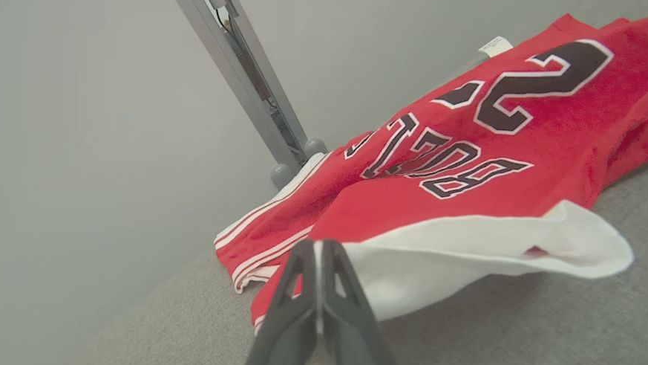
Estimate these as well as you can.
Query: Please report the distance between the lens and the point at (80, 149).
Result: 18.6 in
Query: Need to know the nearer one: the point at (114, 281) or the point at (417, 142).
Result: the point at (417, 142)
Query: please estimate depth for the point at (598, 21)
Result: 13.2 in
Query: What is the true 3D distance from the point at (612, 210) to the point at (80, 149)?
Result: 21.6 in
